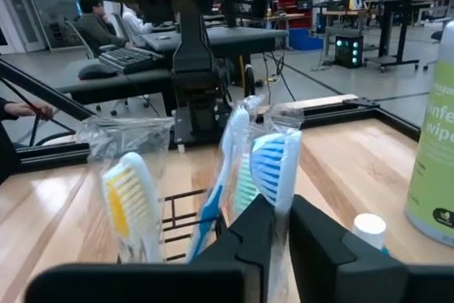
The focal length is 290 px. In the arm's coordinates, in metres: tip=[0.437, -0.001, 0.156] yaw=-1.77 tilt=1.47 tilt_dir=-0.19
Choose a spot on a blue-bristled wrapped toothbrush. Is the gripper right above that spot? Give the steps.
Blue-bristled wrapped toothbrush: at (274, 169)
Going straight down, the gripper lands at: (279, 205)
Error right in the image ≈ -0.002 m
Error up in the image ≈ -0.005 m, after correcting for the viewing angle (in raw pixels, the point is above the landing spot)
Image right, in the arm's axes = (cos(yaw), sin(yaw)) = (cos(-1.77), sin(-1.77)) = (-0.198, -0.980)
Image up, in the arm's axes = (-sin(yaw), cos(yaw)) = (0.980, -0.198)
Move = error right * image right + error up * image up = -0.002 * (-0.198, -0.980) + (-0.005) * (0.980, -0.198) = (-0.005, 0.003) m
Goal = tip + move = (0.437, -0.001) + (-0.005, 0.003) = (0.432, 0.002) m
Length of the move = sqrt((-0.005)^2 + 0.003^2) = 0.006 m
Lined up (within 0.02 m)? 0.006 < 0.02, so yes
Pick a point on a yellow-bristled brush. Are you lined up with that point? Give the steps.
Yellow-bristled brush: at (132, 204)
Going straight down, the gripper lands at: (279, 205)
Error right in the image ≈ -0.052 m
Error up in the image ≈ -0.007 m
Image right, in the arm's axes = (cos(yaw), sin(yaw)) = (cos(-1.77), sin(-1.77)) = (-0.198, -0.980)
Image up, in the arm's axes = (-sin(yaw), cos(yaw)) = (0.980, -0.198)
Move = error right * image right + error up * image up = -0.052 * (-0.198, -0.980) + (-0.007) * (0.980, -0.198) = (0.003, 0.052) m
Goal = tip + move = (0.437, -0.001) + (0.003, 0.052) = (0.440, 0.051) m
Length of the move = sqrt(0.003^2 + 0.052^2) = 0.052 m
Lined up (within 0.02 m)? 0.052 >= 0.02, so no
